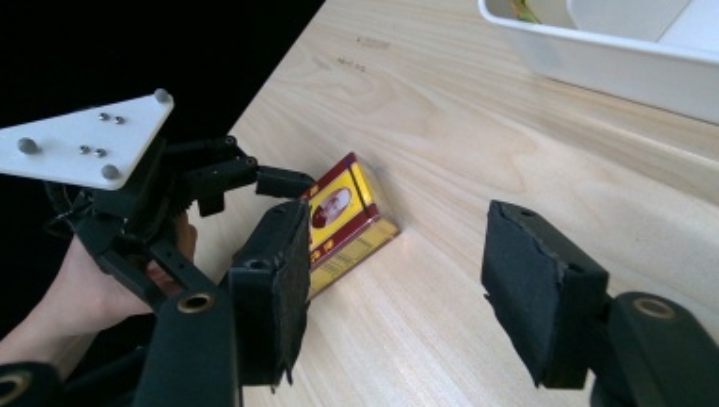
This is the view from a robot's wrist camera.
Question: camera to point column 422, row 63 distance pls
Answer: 11.4 inches

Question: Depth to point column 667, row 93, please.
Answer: 5.9 inches

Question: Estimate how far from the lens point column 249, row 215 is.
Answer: 14.0 inches

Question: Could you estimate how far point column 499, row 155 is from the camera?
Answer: 8.4 inches

